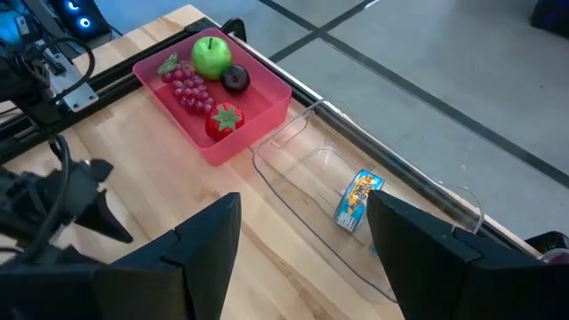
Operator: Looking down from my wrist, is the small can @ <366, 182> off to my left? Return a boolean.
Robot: False
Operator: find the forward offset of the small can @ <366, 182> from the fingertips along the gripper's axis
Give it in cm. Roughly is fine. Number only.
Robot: 24
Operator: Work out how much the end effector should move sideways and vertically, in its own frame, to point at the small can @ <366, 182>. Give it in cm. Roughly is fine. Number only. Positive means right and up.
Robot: [10, -10]
